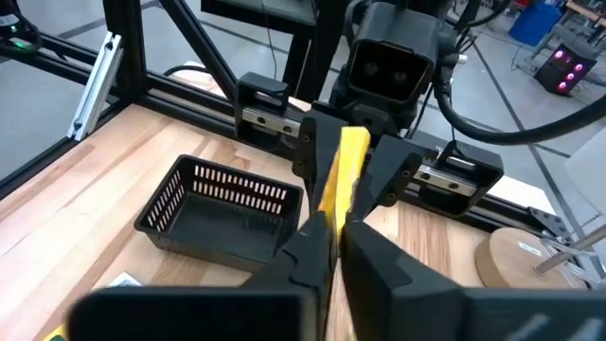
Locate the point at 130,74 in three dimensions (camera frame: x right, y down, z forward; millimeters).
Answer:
(-257, -145, 453)

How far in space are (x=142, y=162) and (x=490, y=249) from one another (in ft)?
1.613

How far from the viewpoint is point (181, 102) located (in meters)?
0.513

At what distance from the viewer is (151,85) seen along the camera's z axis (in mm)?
506

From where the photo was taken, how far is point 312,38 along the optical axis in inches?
34.51

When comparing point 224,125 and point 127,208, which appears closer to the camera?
point 127,208

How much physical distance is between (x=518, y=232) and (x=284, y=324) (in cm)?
54.3

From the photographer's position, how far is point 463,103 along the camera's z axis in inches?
131.60

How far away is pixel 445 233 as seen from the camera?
46.8 cm

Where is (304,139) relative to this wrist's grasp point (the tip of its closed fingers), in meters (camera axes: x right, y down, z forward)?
(-0.010, -0.039, 0.090)

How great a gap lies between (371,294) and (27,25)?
67.6 centimetres

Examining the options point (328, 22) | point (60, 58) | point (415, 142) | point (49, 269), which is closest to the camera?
point (415, 142)

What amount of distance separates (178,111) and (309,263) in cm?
47.5

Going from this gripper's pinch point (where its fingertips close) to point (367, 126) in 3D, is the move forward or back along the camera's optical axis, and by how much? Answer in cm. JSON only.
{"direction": "forward", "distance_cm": 9.4}

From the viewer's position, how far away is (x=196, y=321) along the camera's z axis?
0.119ft

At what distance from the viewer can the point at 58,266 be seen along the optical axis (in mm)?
295

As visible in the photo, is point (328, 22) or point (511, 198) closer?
point (511, 198)

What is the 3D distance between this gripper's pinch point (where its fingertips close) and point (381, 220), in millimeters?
364

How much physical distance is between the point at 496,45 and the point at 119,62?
6.401m

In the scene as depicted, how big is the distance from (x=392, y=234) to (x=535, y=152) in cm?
329.1

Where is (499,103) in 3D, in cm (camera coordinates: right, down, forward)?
(232.2, -80.9, 362.5)

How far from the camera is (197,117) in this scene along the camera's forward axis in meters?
0.485

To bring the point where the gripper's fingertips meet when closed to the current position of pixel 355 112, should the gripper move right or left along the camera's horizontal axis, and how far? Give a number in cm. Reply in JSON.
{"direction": "right", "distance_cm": 2.3}

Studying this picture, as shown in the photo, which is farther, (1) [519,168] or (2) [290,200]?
(1) [519,168]

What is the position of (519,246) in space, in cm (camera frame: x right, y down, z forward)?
(31.2, 10.8, 44.1)

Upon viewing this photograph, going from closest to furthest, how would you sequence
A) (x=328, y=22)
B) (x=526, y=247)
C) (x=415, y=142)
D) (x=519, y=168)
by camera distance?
(x=415, y=142), (x=526, y=247), (x=328, y=22), (x=519, y=168)

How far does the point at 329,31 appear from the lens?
2.798ft
